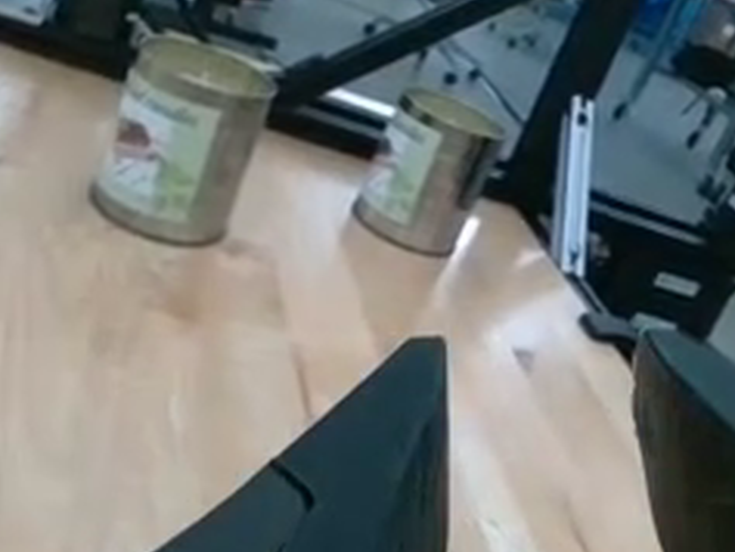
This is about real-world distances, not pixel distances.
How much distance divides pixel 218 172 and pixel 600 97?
1.307 ft

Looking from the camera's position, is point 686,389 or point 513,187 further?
point 513,187

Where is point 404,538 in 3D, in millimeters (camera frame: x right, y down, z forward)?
(3, 19, 75)

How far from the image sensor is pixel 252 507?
71 mm

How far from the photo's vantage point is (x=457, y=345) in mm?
564

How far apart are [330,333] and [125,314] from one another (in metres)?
0.11

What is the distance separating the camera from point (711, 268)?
0.90 metres

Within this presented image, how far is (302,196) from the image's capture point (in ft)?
2.20

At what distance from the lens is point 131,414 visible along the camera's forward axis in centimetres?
40.1

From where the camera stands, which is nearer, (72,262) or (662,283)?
(72,262)

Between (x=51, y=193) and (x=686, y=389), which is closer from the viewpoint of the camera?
(x=686, y=389)

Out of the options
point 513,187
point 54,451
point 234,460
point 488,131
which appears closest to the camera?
point 54,451

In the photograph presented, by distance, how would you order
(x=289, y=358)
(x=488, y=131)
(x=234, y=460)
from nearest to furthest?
(x=234, y=460) → (x=289, y=358) → (x=488, y=131)

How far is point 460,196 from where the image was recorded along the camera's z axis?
25.80 inches

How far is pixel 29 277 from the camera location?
45.6 centimetres

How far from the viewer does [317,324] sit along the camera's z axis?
0.52 metres

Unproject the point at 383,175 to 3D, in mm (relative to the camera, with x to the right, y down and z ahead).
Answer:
(11, -67, 658)

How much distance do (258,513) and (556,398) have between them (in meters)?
0.49

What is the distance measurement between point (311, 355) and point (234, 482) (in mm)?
113

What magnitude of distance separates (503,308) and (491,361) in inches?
3.26

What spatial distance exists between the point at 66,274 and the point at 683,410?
1.366ft

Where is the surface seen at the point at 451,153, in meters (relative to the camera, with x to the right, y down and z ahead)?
(0.054, -0.079, 0.635)

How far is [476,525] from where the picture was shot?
42.1 cm
